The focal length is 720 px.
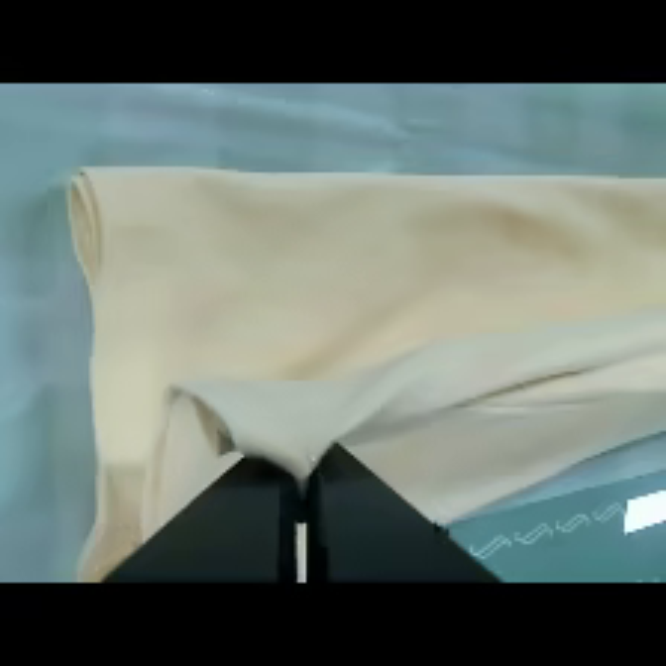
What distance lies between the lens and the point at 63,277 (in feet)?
0.73

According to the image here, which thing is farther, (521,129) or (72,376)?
(521,129)

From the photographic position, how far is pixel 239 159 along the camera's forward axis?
25.2cm

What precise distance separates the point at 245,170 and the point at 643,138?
0.808 ft

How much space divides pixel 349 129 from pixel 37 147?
0.386 feet

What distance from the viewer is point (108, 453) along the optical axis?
22.8cm

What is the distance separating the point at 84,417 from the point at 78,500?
0.091ft

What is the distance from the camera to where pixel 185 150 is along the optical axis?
0.789 feet

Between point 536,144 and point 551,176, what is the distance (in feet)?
0.07

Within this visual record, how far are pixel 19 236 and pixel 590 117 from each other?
0.920 ft

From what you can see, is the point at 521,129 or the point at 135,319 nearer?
the point at 135,319

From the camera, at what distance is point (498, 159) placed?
0.33 meters

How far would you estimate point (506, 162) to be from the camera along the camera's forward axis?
0.33 meters

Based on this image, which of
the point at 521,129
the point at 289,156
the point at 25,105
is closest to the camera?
the point at 25,105

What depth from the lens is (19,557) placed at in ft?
0.74

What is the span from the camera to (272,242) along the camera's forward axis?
26.0 centimetres

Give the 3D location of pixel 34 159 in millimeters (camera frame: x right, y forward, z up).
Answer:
(-83, 214, 56)

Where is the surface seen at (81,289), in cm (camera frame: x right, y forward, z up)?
(-7.3, 22.7, 1.7)

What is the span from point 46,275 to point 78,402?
0.138 feet

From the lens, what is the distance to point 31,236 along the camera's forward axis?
0.22m

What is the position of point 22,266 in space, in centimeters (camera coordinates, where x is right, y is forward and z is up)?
(-8.7, 21.6, 2.4)

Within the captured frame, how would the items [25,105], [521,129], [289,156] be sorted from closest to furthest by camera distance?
1. [25,105]
2. [289,156]
3. [521,129]
